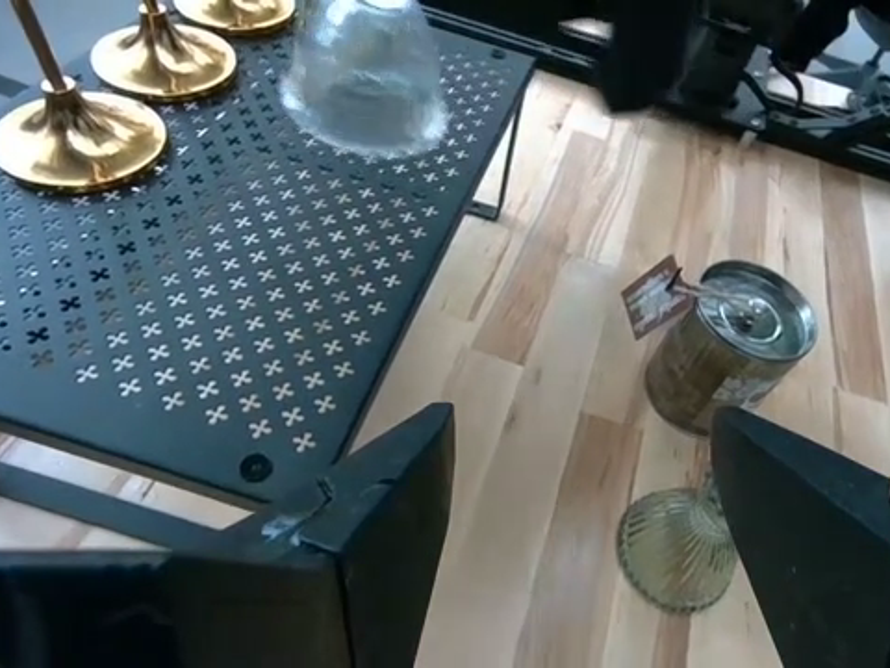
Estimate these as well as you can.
To line the gripper up with the brass candle stick holder @ column 164, row 62 in its own frame, it must move 8 cm up.
Measured left/right from the fingertips, the brass candle stick holder @ column 164, row 62 sits 20 cm to the left.
Looking down the gripper's axis, the fingertips are behind the metal tin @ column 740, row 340 by 22 cm.
